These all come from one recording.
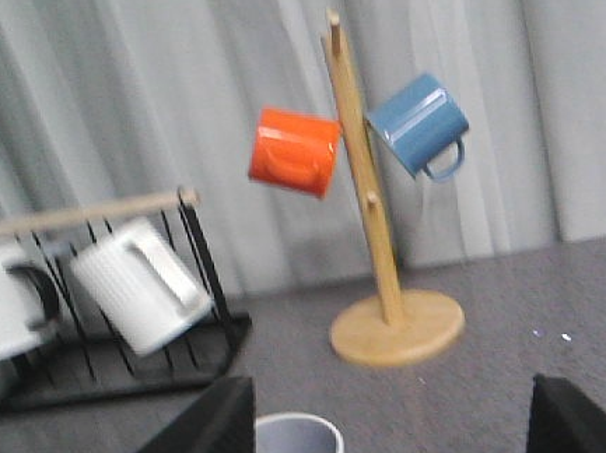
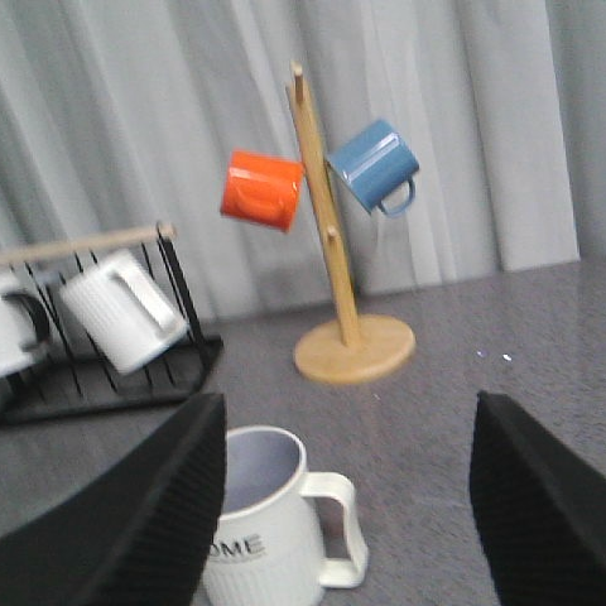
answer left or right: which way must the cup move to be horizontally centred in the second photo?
right
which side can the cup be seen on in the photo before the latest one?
left
